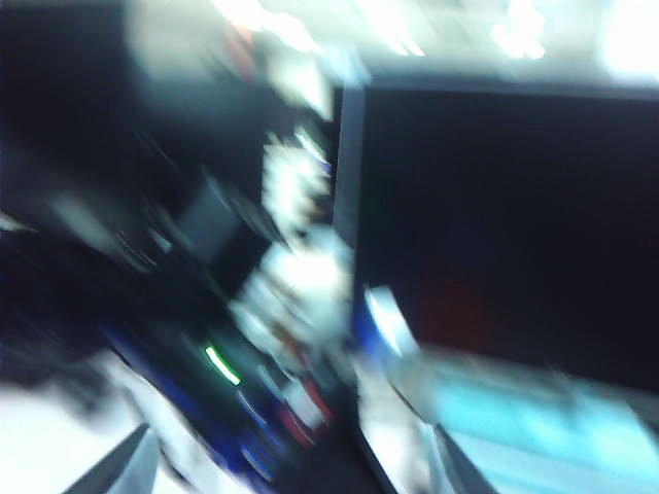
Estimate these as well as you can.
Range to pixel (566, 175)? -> 484 mm
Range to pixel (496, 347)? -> 546 mm
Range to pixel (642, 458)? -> 531 mm
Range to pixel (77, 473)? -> 579 mm
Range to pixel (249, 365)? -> 257 mm
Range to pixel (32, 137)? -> 703 mm
